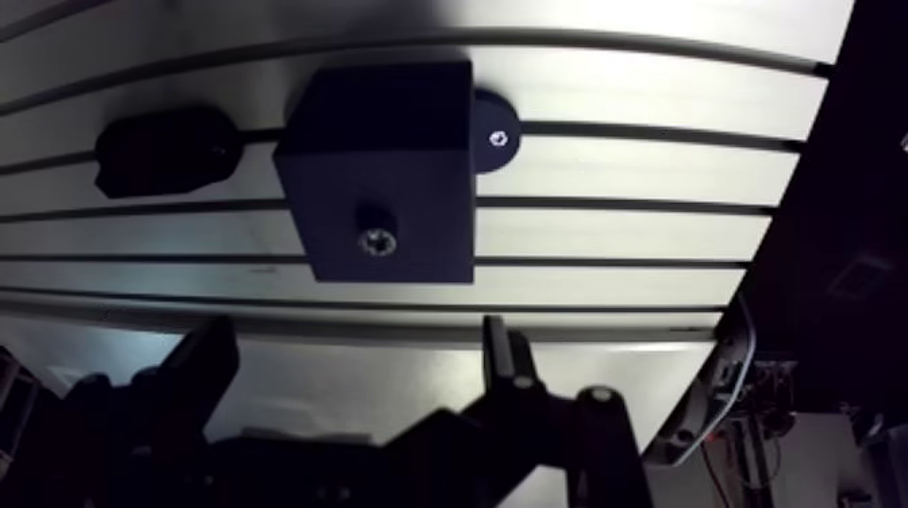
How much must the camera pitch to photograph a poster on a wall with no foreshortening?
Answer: 42 degrees
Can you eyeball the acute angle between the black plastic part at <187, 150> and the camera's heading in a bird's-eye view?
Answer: 84 degrees
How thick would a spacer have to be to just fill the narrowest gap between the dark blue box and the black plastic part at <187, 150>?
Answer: 2.3 inches
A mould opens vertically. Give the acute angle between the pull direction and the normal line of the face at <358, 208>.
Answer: 2 degrees
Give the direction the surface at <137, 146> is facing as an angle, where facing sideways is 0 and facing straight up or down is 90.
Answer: 53 degrees
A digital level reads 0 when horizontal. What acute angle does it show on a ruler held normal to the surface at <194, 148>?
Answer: 68 degrees
